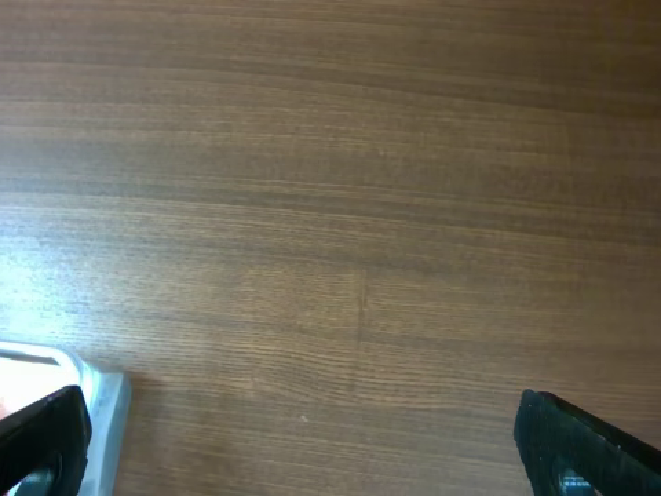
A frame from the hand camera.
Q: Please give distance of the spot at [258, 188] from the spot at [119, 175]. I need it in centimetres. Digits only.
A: 12.2
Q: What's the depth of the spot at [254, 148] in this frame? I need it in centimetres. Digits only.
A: 38.6
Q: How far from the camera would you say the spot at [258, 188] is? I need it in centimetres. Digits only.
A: 37.5
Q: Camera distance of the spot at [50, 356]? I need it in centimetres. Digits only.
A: 32.0
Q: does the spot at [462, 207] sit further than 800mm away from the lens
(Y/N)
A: N
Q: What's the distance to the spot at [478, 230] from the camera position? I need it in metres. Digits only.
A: 0.365
